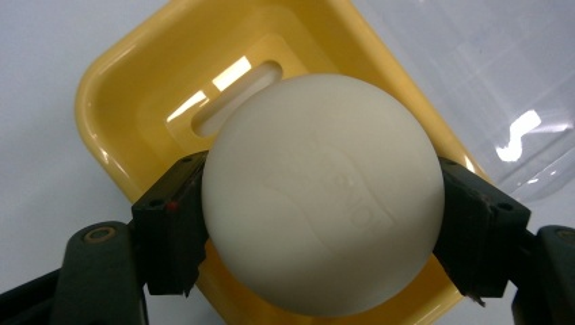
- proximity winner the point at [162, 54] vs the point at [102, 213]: The point at [162, 54]
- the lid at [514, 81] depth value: 12.7 cm
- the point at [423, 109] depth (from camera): 9.3 cm
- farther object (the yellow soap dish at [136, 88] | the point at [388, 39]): The point at [388, 39]
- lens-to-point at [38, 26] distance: 12.8 cm
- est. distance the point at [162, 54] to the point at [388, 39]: 9.2 cm
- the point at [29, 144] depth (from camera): 12.8 cm
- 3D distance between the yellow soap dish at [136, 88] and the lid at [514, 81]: 15.4 cm
